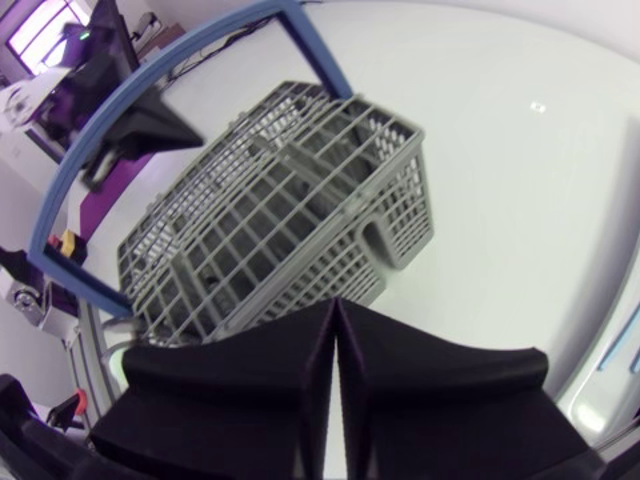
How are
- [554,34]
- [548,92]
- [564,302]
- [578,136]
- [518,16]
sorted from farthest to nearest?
[518,16]
[554,34]
[548,92]
[578,136]
[564,302]

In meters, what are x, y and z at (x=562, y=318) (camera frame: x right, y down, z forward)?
(0.182, 0.063, 0.171)

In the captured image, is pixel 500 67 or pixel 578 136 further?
pixel 500 67

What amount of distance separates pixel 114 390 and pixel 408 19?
789 millimetres

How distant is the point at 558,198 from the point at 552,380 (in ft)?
0.528

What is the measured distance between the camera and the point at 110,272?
43.5cm

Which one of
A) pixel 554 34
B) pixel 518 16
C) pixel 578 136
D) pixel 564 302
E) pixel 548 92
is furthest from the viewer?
pixel 518 16

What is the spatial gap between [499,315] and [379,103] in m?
0.292

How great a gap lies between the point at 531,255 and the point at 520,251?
0.033ft

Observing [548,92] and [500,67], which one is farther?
[500,67]

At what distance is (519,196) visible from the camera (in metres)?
0.230

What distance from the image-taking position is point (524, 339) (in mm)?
180

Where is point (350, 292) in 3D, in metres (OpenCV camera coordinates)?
(0.021, 0.038, 0.214)

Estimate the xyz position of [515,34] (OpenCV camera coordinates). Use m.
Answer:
(0.318, -0.339, 0.335)

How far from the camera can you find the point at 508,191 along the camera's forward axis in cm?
23.7

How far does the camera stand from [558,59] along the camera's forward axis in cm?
27.9

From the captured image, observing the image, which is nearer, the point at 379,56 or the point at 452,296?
the point at 452,296

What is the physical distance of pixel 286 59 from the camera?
54.0 centimetres

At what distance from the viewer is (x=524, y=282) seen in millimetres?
198

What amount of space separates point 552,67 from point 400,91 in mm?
234

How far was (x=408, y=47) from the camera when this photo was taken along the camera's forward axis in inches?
15.93

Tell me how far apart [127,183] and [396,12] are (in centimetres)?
68.7

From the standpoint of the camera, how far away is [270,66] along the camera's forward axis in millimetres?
550
